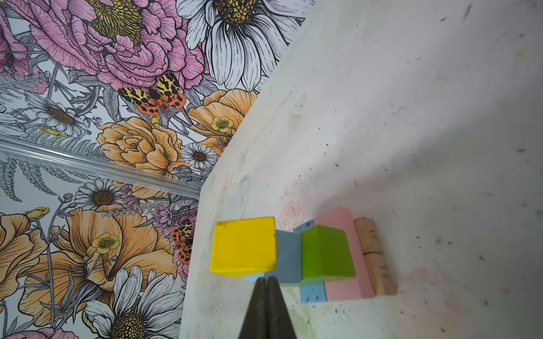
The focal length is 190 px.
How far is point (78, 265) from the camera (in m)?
0.527
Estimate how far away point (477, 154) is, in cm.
11.1
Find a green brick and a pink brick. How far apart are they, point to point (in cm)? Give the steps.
Green brick: pixel (327, 259), depth ~ 11.6 cm
Pink brick: pixel (351, 288), depth ~ 12.5 cm
Gap in the image plane ~ 2.9 cm
Depth gap = 12.5 - 11.6 = 0.9 cm
Straight-line distance = sqrt(gap in the image plane**2 + depth gap**2) = sqrt(2.9**2 + 0.9**2) = 3.0 cm
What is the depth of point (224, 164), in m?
0.566
